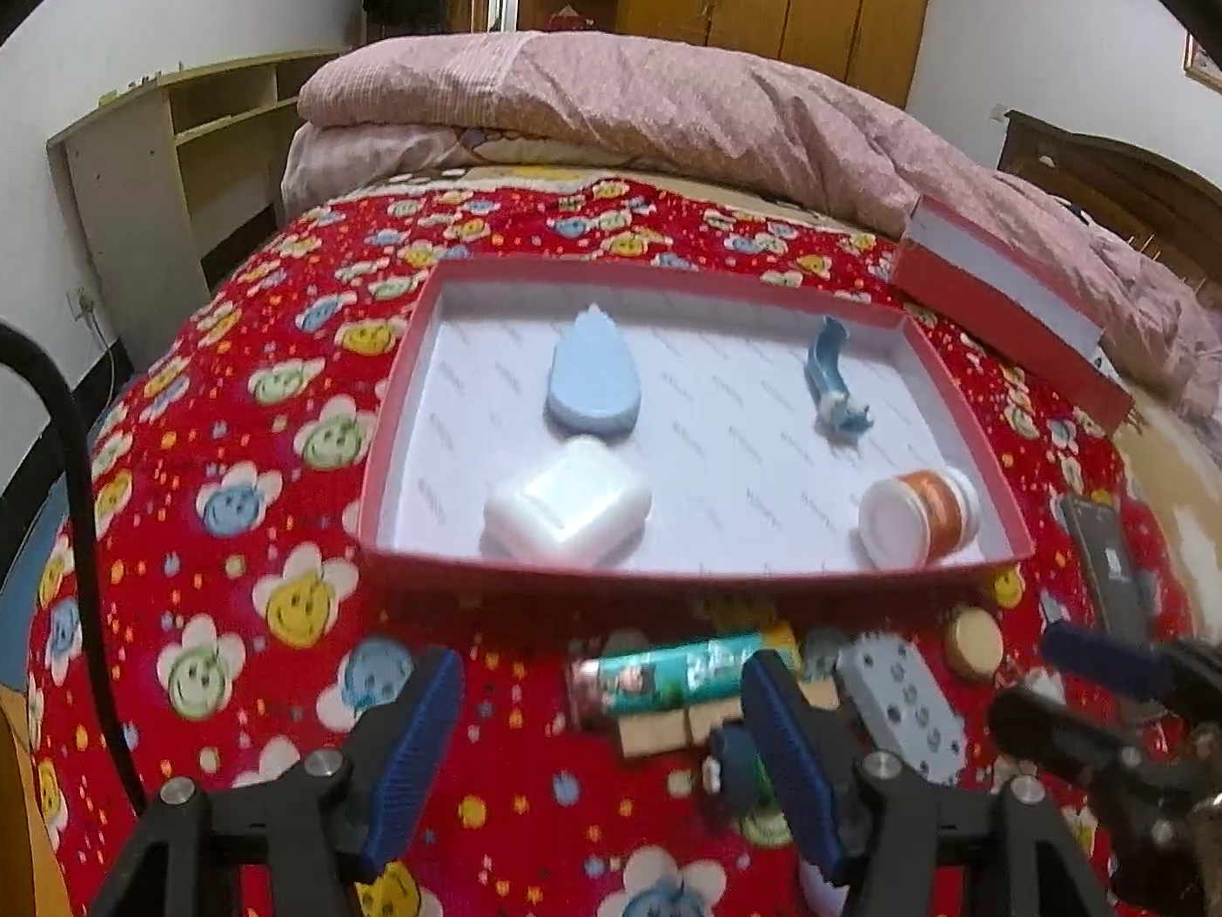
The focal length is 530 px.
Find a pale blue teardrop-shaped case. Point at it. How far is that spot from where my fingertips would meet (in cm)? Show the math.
Where the fingertips would meet: pixel (597, 658), depth: about 13.1 cm
Pale blue teardrop-shaped case: pixel (594, 381), depth: about 22.7 cm
Forward = object depth - fingertip depth = 22.7 - 13.1 = 9.6 cm
Right of the fingertips: about -0.2 cm
Down from the fingertips: about -9.5 cm
Distance = sqrt(forward^2 + right^2 + down^2) = sqrt(9.6^2 + (-0.2)^2 + (-9.5)^2) = 13.5 cm
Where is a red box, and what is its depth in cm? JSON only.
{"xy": [961, 272], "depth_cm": 34.3}
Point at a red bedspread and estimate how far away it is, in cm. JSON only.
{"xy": [251, 637], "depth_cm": 16.0}
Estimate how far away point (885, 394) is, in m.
0.274
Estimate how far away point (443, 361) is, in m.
0.242
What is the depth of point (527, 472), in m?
0.188
